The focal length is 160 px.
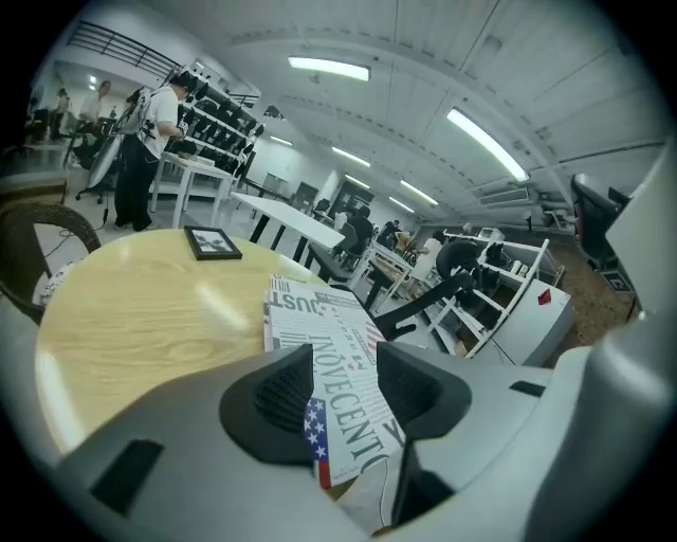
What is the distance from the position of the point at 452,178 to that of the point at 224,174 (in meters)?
4.026

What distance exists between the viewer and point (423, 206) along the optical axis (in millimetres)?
4626

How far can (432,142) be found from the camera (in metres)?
2.258

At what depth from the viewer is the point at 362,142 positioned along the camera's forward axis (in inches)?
142.42

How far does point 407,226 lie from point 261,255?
5184mm

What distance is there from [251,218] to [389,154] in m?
3.689

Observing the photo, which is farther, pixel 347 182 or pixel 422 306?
pixel 347 182

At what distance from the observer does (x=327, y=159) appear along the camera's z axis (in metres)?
4.543

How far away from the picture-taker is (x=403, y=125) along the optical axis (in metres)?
2.243

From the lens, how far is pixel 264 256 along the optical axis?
46.2 cm

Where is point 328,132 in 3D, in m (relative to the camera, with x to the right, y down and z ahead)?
(-0.342, -3.962, 3.840)

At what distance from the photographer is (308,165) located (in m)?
4.665

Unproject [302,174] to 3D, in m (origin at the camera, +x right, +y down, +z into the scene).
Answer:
(-1.260, -3.125, 4.773)

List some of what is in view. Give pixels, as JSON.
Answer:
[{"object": "book", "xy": [318, 329]}]

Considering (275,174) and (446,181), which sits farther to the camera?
(275,174)

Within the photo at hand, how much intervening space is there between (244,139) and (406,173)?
4150mm

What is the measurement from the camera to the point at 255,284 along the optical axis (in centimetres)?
32.9

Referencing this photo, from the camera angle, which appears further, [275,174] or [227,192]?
[275,174]
